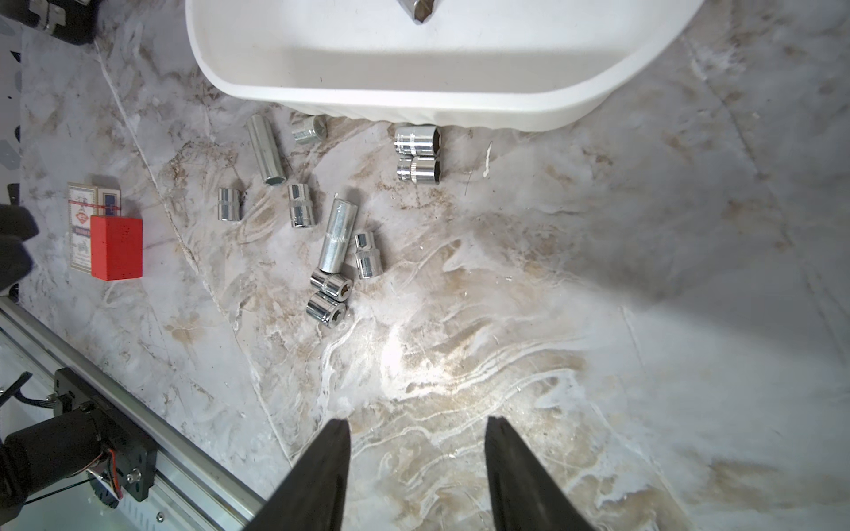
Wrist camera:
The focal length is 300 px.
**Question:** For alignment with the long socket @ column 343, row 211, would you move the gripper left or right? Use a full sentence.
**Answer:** In this image, the long socket @ column 343, row 211 sits on the gripper's left.

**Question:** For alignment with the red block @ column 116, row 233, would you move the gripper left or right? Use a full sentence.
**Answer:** In this image, the red block @ column 116, row 233 sits on the gripper's left.

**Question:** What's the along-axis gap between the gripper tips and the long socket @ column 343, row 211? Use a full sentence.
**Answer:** In the pointing direction, the distance still to close between the jaws and the long socket @ column 343, row 211 is 13 centimeters.

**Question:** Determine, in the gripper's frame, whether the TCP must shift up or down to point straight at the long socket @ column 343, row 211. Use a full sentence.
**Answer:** For pointing at the long socket @ column 343, row 211, the required vertical shift in the end effector's frame is up.

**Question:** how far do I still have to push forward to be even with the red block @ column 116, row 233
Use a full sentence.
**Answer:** For the fingertips to be even with the red block @ column 116, row 233, the arm must advance 21 centimeters.

